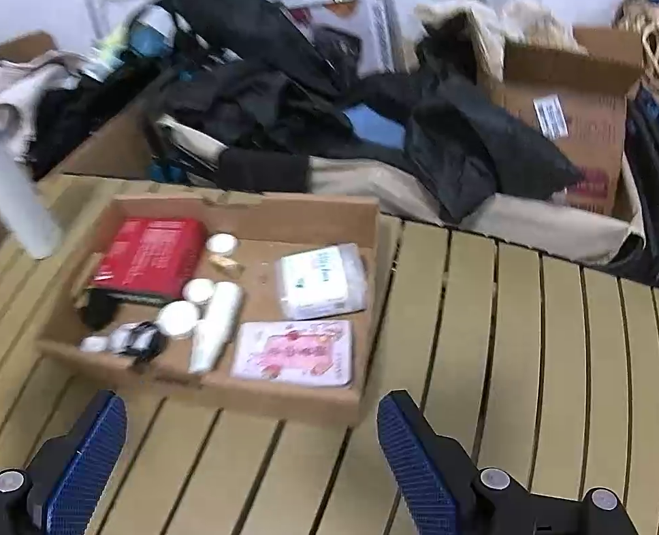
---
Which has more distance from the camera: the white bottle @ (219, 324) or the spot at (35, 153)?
The spot at (35, 153)
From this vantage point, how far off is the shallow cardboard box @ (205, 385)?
314 millimetres
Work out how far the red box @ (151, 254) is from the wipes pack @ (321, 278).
194 millimetres
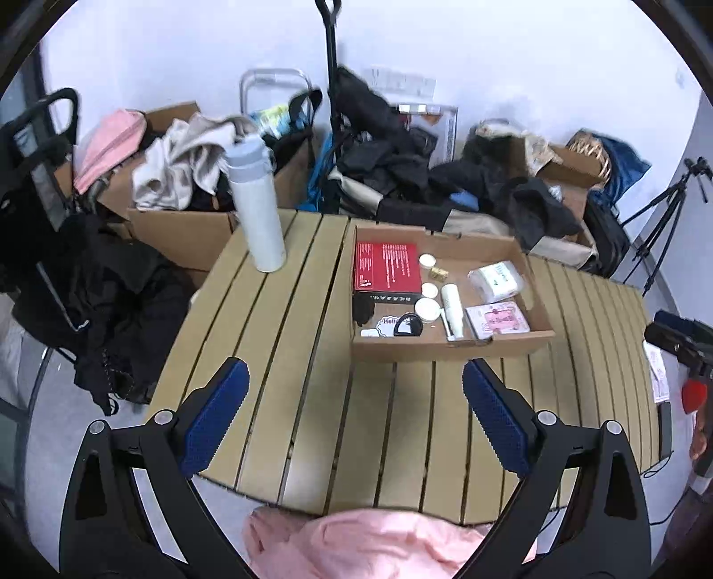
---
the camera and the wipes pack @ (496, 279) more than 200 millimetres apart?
Yes
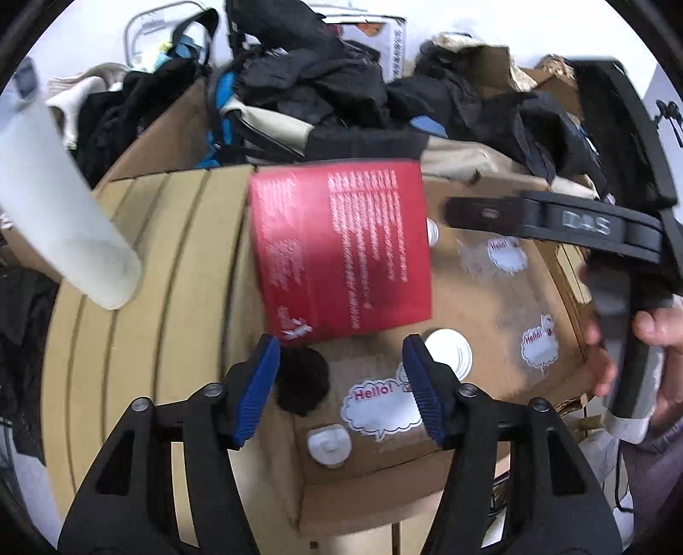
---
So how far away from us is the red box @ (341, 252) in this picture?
152 millimetres
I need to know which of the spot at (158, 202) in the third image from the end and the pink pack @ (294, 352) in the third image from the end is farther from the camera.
The spot at (158, 202) in the third image from the end
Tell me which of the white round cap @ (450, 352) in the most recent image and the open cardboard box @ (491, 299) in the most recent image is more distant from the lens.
The open cardboard box
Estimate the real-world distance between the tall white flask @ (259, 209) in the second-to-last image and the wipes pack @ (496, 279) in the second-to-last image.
396 millimetres
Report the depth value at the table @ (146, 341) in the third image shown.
167 millimetres
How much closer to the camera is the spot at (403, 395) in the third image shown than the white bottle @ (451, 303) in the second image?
248 millimetres
